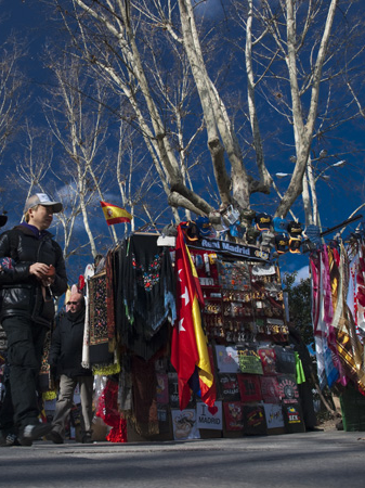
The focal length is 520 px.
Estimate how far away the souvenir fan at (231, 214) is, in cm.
878.1
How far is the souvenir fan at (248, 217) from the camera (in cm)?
885.2
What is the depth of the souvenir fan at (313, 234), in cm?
817.2
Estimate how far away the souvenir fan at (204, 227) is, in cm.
793.2
